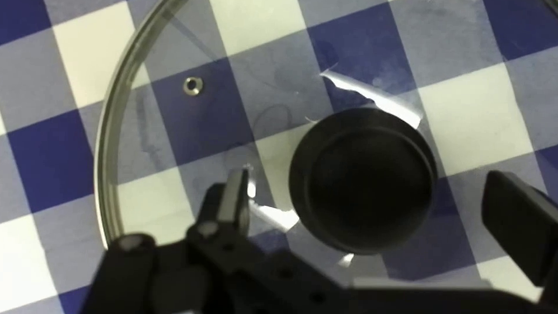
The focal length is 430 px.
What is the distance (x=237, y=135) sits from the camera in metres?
0.209

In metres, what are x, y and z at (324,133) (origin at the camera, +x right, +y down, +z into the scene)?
(0.017, -0.009, 0.162)

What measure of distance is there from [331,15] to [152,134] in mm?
104

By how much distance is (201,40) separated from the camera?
0.680 feet

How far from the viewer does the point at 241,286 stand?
9.7cm

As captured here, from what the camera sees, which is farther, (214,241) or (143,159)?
(143,159)

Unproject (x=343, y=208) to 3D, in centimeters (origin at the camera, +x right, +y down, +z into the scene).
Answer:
(2.3, 1.8, 15.3)

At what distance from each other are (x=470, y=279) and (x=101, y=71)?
0.205 m

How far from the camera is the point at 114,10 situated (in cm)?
21.1

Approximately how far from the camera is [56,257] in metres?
0.222

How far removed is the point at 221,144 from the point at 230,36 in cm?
5.3

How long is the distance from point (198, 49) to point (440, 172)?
0.130 meters

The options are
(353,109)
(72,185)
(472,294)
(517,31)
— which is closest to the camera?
(472,294)

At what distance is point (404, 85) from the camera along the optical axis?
19.9 cm

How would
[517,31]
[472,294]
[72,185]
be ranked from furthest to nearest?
[72,185]
[517,31]
[472,294]

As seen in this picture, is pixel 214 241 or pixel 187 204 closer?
pixel 214 241

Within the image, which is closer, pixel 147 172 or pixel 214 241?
pixel 214 241

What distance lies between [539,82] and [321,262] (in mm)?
130

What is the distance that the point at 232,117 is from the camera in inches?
8.20

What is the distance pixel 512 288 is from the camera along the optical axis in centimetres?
20.1

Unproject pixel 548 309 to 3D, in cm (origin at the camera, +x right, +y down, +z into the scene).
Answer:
(5.1, 2.9, 8.2)

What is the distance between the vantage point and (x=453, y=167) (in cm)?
20.0

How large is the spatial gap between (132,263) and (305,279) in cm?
4.1
